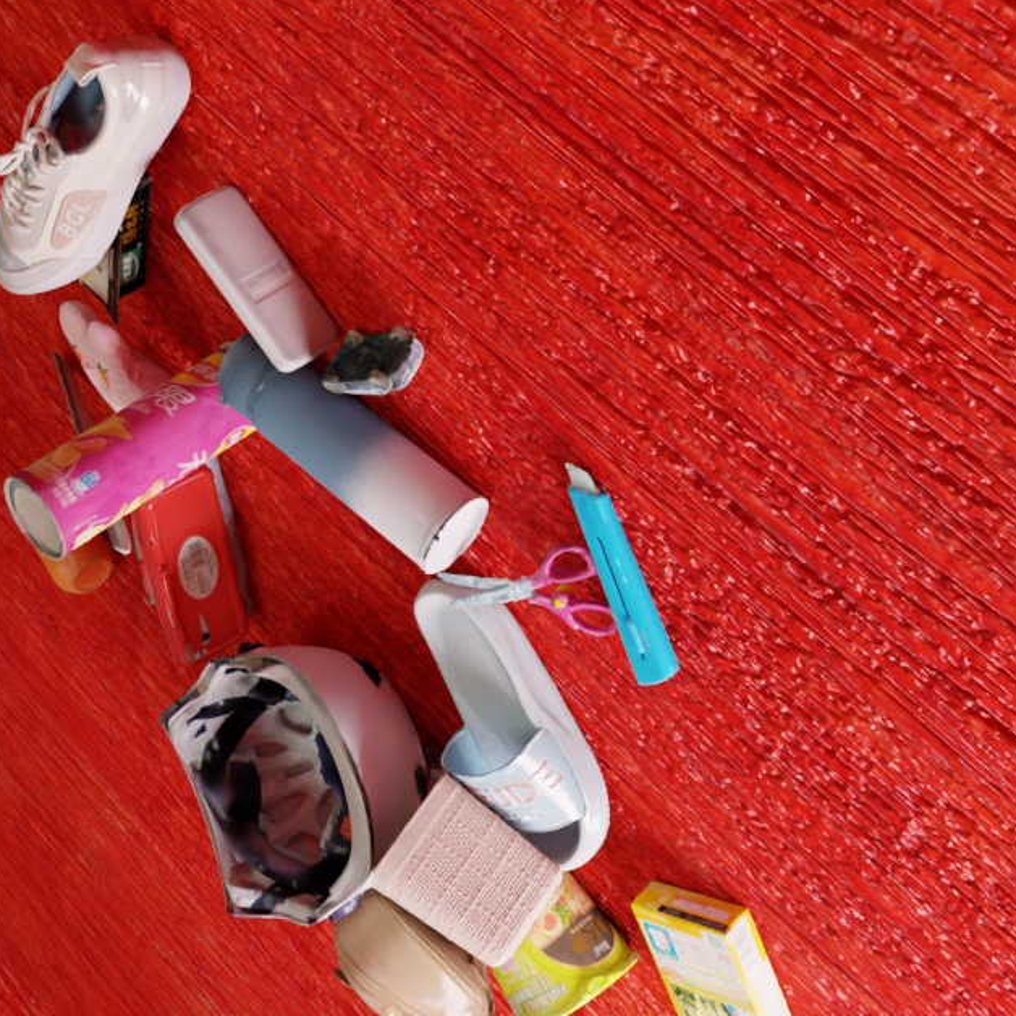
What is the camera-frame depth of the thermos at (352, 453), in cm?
103.8
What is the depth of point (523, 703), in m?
1.034
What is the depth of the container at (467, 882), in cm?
107.9
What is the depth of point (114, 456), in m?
1.058
